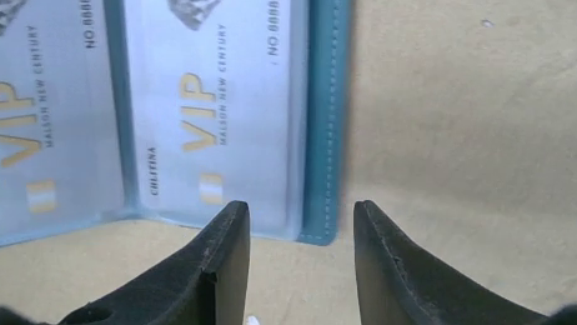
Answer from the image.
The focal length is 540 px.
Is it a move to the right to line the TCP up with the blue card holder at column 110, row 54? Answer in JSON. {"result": false}
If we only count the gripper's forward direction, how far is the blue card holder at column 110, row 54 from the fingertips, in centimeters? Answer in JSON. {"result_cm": 5.3}
